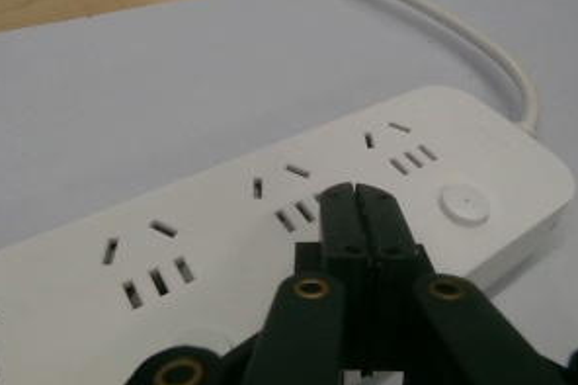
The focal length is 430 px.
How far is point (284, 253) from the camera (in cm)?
10.9
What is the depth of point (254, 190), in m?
0.124
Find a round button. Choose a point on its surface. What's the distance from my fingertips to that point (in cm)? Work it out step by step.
Where the fingertips would meet: pixel (346, 227), depth ≈ 11.4 cm
Round button: pixel (465, 202), depth ≈ 12.4 cm
Forward = object depth - fingertip depth = 12.4 - 11.4 = 1.0 cm
Right of the fingertips ≈ 3.6 cm
Down from the fingertips ≈ -0.7 cm
Distance = sqrt(forward^2 + right^2 + down^2) = sqrt(1.0^2 + 3.6^2 + (-0.7)^2) = 3.8 cm
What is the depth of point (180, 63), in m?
0.214
